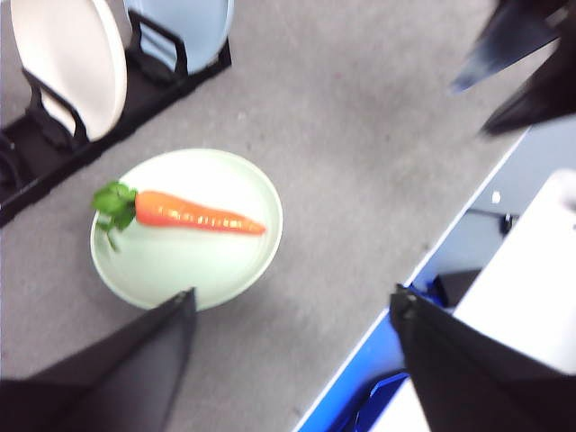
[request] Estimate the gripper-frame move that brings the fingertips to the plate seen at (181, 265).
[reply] Left by 0.121 m, down by 0.130 m and forward by 0.276 m.
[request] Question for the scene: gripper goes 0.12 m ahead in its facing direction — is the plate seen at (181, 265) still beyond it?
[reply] Yes.
